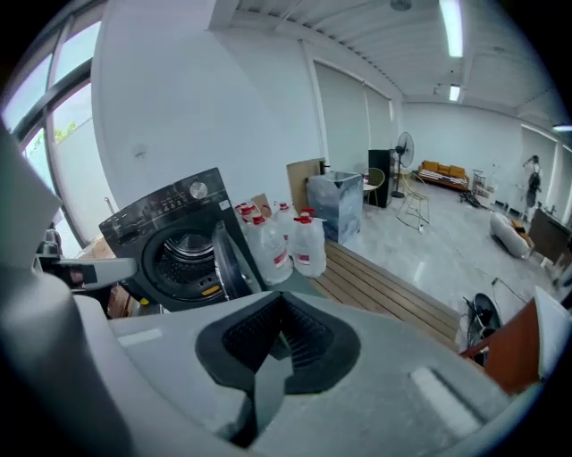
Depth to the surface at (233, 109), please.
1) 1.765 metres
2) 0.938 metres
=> 2) 0.938 metres
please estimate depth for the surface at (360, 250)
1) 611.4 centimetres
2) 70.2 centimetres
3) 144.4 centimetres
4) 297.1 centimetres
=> 3) 144.4 centimetres
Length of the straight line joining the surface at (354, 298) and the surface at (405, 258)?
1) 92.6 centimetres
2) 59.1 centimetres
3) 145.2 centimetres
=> 1) 92.6 centimetres
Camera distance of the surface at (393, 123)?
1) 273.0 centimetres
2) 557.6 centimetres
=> 1) 273.0 centimetres
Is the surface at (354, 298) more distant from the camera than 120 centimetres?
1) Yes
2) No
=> 2) No
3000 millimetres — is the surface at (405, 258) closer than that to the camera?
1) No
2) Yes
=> 2) Yes
